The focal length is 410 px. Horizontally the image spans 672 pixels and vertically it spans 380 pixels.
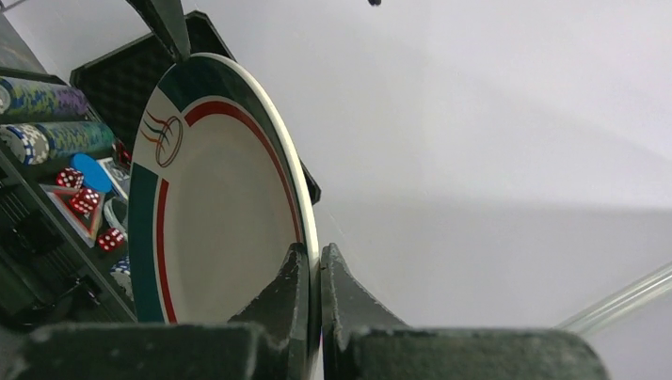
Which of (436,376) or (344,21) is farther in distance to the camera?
(344,21)

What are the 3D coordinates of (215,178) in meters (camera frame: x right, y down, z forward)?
(-0.066, -0.006, 0.220)

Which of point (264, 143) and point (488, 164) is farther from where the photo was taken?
point (488, 164)

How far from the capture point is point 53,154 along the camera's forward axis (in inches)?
14.93

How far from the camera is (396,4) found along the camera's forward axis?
0.635 meters

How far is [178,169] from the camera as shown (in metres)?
0.241

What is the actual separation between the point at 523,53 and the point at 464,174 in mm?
210

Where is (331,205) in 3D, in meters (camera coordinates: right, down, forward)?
(-0.008, 0.026, 0.683)

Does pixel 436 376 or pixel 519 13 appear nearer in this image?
pixel 436 376

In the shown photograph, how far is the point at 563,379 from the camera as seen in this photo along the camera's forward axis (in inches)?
1.25

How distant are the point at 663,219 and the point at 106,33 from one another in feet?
3.179

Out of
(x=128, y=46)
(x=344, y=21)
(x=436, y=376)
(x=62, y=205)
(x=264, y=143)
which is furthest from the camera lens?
(x=344, y=21)

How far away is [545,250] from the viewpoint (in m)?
0.724

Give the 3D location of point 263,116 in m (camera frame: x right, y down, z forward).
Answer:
(-0.029, -0.029, 0.162)

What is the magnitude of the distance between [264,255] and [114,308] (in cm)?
24.1

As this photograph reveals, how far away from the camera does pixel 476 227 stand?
709mm

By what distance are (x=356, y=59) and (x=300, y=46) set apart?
0.291 ft

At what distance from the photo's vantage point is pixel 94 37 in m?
0.603

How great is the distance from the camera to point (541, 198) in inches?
27.86

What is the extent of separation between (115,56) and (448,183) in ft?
1.760

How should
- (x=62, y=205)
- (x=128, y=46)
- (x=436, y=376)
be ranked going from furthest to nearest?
(x=128, y=46)
(x=62, y=205)
(x=436, y=376)

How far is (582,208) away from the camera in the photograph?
2.340 ft

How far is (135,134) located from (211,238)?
1.324ft
